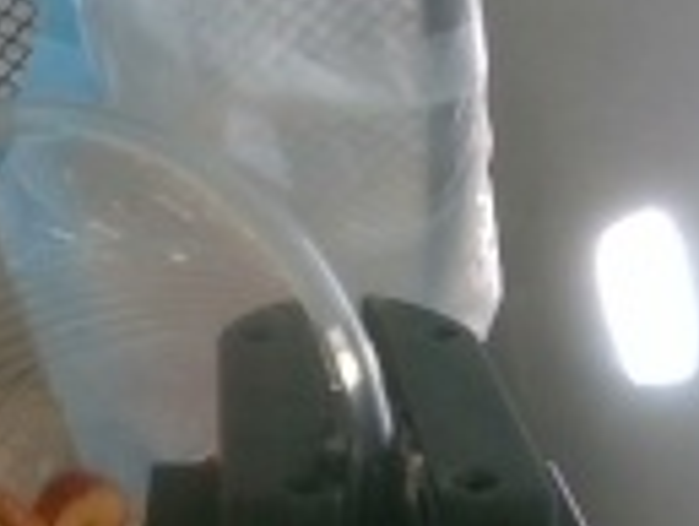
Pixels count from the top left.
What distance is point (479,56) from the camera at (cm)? roughly 19.6 cm
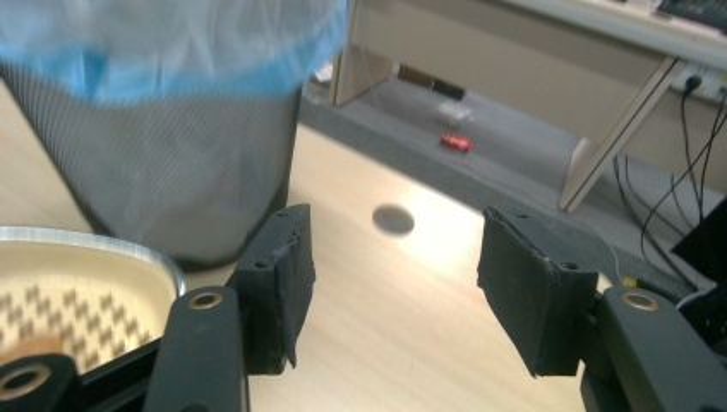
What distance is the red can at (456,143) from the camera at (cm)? roughly 171.6 cm
